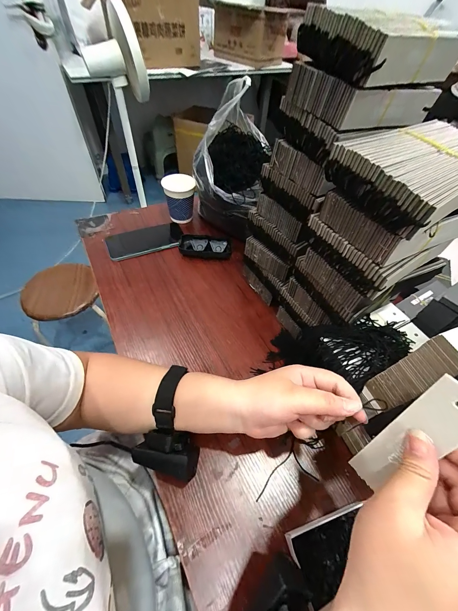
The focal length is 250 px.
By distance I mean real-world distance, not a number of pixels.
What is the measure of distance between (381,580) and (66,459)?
238 millimetres

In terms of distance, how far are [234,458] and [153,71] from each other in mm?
1955

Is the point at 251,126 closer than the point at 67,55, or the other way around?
the point at 251,126

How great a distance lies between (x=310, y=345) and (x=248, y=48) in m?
2.311

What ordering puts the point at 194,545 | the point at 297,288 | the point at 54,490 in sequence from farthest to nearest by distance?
the point at 297,288 → the point at 194,545 → the point at 54,490

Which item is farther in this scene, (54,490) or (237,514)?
(237,514)

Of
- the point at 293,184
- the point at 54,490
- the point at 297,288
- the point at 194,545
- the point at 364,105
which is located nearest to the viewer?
the point at 54,490

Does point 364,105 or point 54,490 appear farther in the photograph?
point 364,105

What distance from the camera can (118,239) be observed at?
544 millimetres

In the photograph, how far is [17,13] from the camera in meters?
1.314

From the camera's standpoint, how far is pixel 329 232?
0.276 m

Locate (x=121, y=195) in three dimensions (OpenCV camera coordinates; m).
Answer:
(-0.824, -0.842, 1.932)

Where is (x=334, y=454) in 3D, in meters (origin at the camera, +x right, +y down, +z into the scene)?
(0.143, 0.202, 0.342)

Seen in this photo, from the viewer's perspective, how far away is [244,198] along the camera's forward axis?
0.460 metres

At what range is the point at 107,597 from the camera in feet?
0.633

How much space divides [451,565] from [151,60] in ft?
6.636

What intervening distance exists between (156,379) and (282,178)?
30.2cm

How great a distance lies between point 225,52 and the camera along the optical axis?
74.94 inches

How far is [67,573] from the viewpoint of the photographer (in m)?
0.176

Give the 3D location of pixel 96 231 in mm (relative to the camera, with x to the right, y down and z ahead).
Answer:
(-300, -166, 569)

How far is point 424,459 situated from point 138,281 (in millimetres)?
456

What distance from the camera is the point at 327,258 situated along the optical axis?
29.2cm

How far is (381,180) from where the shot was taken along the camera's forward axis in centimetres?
20.6
